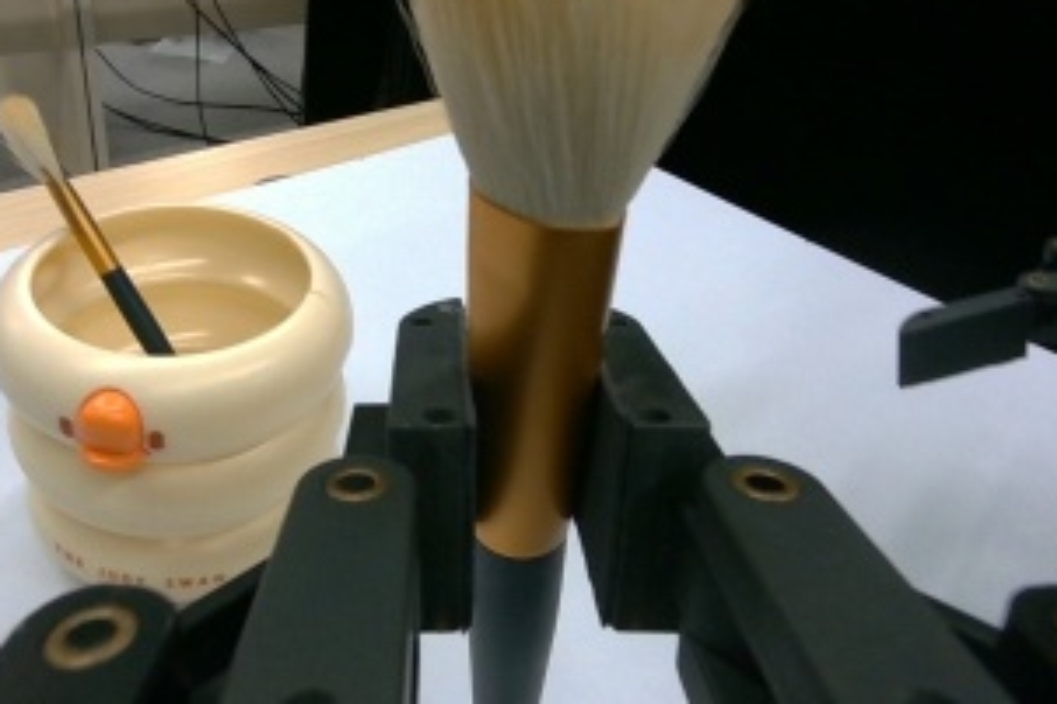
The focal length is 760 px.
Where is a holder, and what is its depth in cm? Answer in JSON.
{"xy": [173, 418], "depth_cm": 18.9}
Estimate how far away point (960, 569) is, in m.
0.31
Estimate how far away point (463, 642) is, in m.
0.25
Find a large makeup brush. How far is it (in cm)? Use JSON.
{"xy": [551, 327], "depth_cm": 8.1}
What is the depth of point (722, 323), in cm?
43.1
